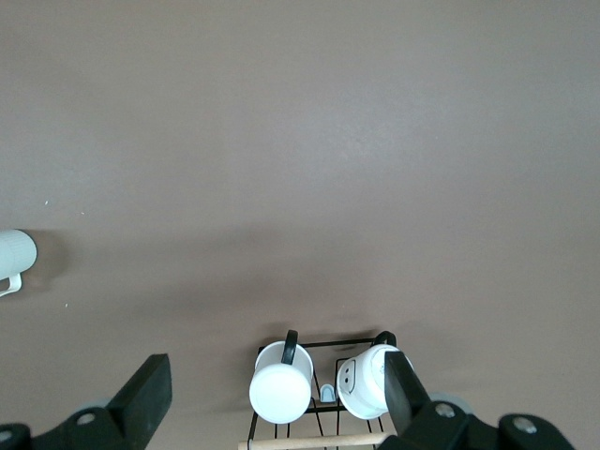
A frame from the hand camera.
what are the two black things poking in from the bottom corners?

the gripper's fingers

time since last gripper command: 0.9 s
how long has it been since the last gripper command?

it's been 0.9 s since the last gripper command.

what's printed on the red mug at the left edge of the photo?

that mug is white, not red

If I'm looking through this camera, how far away is point (463, 130)?

around 0.597 m

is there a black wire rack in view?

yes, there is

Now find how far the mug rack at (323, 395) is from point (18, 262).

around 0.529 m

